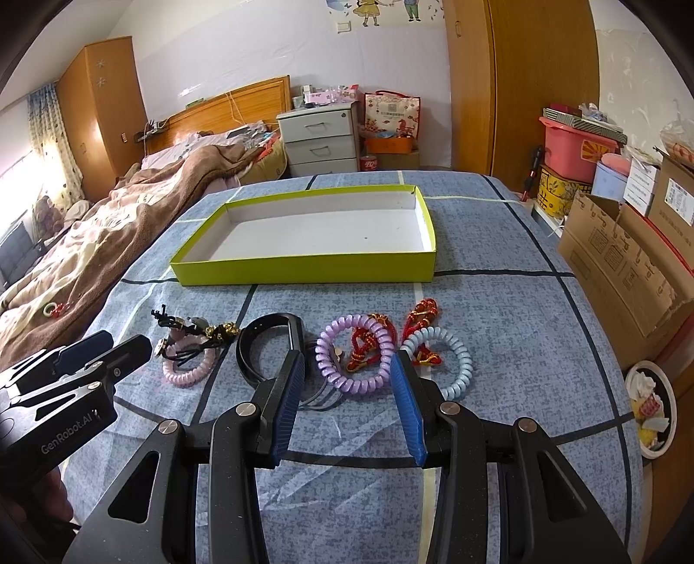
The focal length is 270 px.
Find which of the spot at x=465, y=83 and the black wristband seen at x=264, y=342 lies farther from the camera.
The spot at x=465, y=83 is further away.
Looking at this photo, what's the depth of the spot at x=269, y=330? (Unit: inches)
8.3 inches, roughly.
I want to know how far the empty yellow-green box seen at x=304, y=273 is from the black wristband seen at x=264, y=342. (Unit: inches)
It's about 2.8 inches.
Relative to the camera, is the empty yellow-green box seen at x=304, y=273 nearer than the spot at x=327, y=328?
No
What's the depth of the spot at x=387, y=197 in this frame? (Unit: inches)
Roughly 12.8 inches from the viewpoint.
